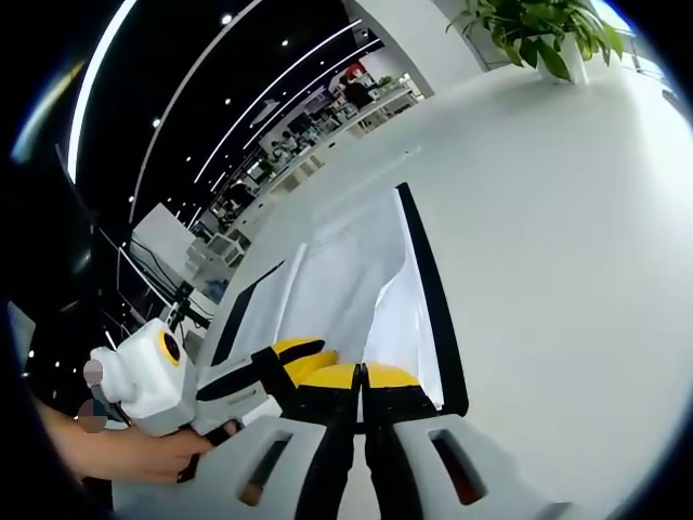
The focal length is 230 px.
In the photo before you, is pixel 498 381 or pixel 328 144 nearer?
pixel 498 381

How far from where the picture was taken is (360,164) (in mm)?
603

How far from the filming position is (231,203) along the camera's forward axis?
14.743ft

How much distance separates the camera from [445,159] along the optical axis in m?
0.31

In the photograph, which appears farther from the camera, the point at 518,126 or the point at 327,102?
the point at 327,102

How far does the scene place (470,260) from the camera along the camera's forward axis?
0.559ft

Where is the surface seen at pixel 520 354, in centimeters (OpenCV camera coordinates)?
(9.7, 5.3, 10.1)

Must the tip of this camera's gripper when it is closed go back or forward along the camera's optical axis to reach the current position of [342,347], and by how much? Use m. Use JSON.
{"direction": "forward", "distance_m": 0.062}

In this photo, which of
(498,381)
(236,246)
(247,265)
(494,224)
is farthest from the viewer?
(236,246)

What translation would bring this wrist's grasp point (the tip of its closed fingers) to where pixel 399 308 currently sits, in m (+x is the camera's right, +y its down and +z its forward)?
(0.028, -0.030, 0.040)

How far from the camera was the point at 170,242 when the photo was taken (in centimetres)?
332.9

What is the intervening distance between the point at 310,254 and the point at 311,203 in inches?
13.46

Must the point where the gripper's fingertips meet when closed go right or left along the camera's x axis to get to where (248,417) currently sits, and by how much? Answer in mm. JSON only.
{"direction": "left", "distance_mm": 80}

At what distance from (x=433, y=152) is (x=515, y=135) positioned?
0.15m

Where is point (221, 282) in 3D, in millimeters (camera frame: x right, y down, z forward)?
(-2332, 299, 3468)

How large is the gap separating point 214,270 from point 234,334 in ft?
11.79

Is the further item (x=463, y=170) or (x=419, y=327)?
(x=463, y=170)

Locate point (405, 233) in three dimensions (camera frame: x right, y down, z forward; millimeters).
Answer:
(54, -34, 244)

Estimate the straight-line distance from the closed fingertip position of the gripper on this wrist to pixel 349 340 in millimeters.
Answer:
64

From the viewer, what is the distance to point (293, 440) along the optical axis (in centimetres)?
4.8

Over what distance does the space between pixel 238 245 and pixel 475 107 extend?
320.6cm

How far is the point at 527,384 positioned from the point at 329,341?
0.545 feet

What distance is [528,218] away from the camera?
151mm

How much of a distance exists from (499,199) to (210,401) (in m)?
0.31

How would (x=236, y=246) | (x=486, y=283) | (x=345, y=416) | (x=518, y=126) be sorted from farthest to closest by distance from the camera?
(x=236, y=246)
(x=518, y=126)
(x=486, y=283)
(x=345, y=416)

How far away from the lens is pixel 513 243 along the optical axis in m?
0.15

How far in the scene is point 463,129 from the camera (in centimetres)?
34.2
